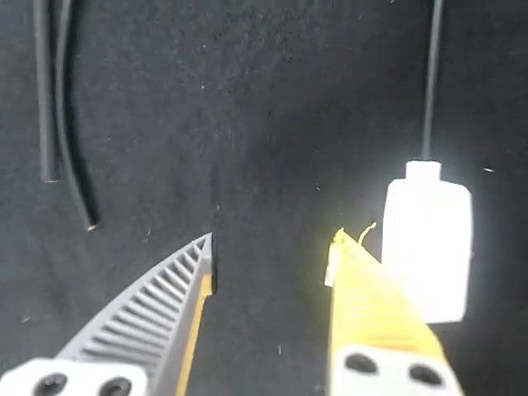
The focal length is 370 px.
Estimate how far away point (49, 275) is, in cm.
16.8
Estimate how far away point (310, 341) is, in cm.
16.9
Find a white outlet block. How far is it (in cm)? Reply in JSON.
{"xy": [428, 247], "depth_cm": 15.0}
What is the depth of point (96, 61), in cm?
14.2
